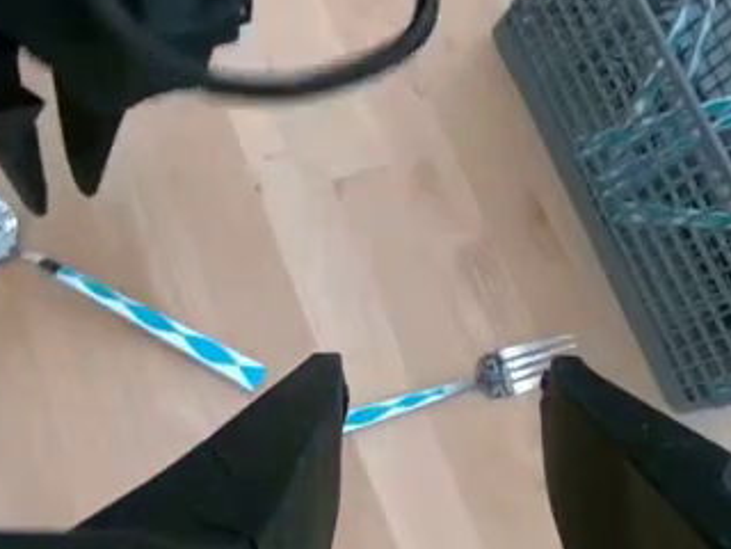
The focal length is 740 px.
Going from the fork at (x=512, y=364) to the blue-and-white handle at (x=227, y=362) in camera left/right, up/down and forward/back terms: 16 cm to the left, 1 cm up and 6 cm back.
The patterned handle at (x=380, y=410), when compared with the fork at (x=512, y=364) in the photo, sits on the left.
